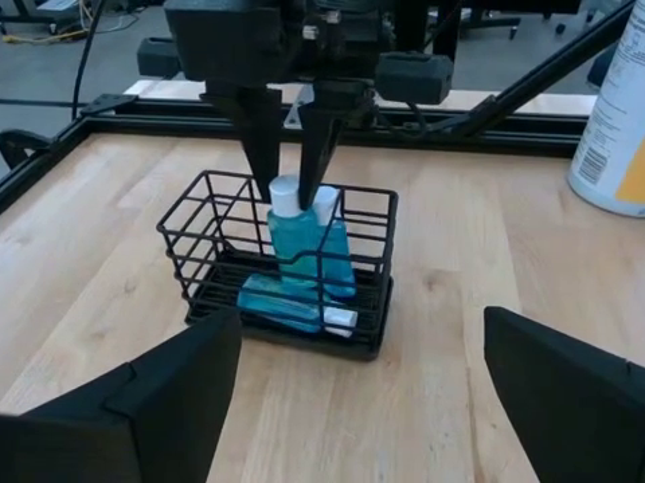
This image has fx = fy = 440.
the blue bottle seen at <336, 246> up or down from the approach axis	down
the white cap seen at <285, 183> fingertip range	19 cm
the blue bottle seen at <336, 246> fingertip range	20 cm
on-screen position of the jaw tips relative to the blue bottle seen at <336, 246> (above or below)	below
